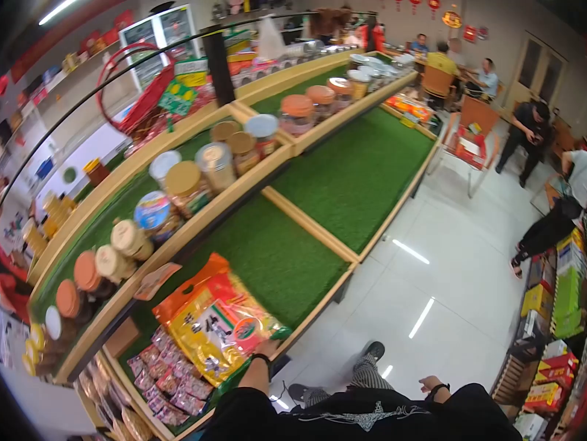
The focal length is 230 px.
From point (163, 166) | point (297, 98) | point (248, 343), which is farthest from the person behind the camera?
point (248, 343)

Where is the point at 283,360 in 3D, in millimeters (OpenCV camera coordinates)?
(-56, 652, 907)

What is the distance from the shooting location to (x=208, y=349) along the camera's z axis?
0.687 m

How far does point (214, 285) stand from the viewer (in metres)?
0.817

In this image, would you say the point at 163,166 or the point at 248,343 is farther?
the point at 248,343

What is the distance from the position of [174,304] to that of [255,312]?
0.341m

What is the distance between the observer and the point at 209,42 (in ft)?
1.816

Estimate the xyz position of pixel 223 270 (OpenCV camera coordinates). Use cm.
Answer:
(-28.1, 19.9, 86.0)

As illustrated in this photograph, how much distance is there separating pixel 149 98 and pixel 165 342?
0.947m

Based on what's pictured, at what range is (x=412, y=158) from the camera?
126.7cm

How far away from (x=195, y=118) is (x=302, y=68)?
569 mm

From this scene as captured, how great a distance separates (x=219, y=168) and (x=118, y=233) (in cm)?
28.4

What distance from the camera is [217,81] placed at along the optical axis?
66.8 centimetres

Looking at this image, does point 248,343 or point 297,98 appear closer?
point 297,98

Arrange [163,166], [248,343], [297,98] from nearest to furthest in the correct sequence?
1. [163,166]
2. [297,98]
3. [248,343]

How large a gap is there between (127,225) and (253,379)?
0.427m

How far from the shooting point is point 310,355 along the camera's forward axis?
4.103 feet

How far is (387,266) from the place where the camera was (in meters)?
1.570

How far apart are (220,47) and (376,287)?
166.3cm

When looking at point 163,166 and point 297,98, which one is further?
point 297,98

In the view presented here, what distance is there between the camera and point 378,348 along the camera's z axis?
3.683 ft

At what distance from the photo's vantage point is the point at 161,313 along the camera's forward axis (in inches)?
29.62

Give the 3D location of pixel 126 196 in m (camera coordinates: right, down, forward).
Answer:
(-0.532, -0.072, 0.564)
